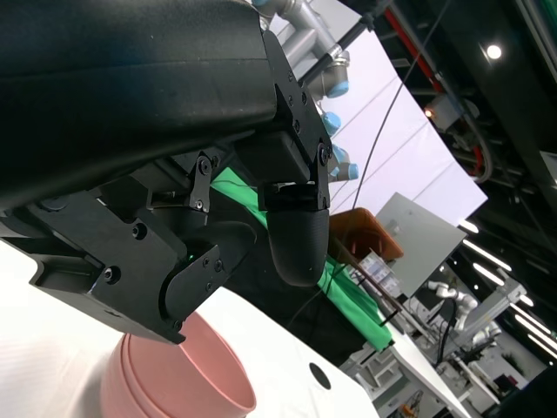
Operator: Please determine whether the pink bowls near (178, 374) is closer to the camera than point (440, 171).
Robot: yes
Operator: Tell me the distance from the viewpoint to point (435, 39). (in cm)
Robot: 278.9 cm
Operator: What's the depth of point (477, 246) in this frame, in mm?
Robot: 4061 mm
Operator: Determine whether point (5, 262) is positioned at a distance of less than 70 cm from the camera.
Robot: yes
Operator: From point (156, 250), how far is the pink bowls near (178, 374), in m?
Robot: 0.172 m
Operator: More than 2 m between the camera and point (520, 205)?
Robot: yes
